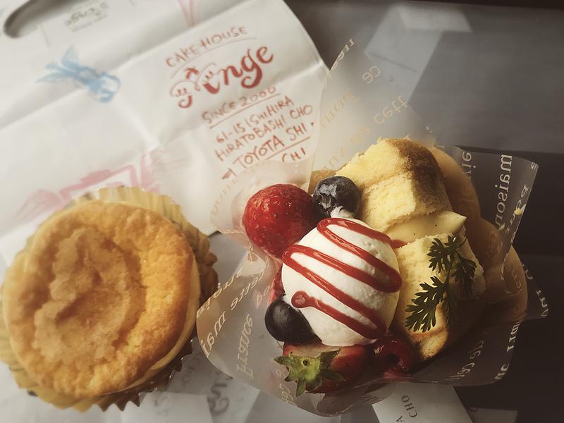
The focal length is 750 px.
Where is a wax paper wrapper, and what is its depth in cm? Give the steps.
Pixel: (338, 141)
Opposite edges: (209, 355), (519, 158)
Span in the image = sqrt((519 - 209)^2 + (355 - 158)^2) = 367 px
Physical span ≈ 13.2 cm
Distance = focal length * physical span / span in the image = 750 * 13.2 / 367 = 27.0 cm
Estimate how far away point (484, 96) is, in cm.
35.1
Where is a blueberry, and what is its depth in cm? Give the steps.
Pixel: (287, 323)
Opposite edges: (267, 308), (309, 340)
Span in the image = sqrt((309 - 267)^2 + (340 - 308)^2) = 53 px
Physical span ≈ 1.8 cm
Distance = focal length * physical span / span in the image = 750 * 1.8 / 53 = 25.5 cm
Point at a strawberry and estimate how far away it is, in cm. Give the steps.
Pixel: (322, 366)
Opposite edges: (276, 362), (366, 364)
Span in the image = sqrt((366 - 276)^2 + (364 - 362)^2) = 90 px
Physical span ≈ 2.9 cm
Distance = focal length * physical span / span in the image = 750 * 2.9 / 90 = 24.2 cm
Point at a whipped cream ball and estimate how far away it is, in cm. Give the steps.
Pixel: (341, 283)
Opposite edges: (333, 224), (350, 344)
Span in the image = sqrt((350 - 333)^2 + (344 - 224)^2) = 121 px
Physical span ≈ 4.0 cm
Distance = focal length * physical span / span in the image = 750 * 4.0 / 121 = 24.8 cm
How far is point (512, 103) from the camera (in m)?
0.35
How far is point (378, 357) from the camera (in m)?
0.25
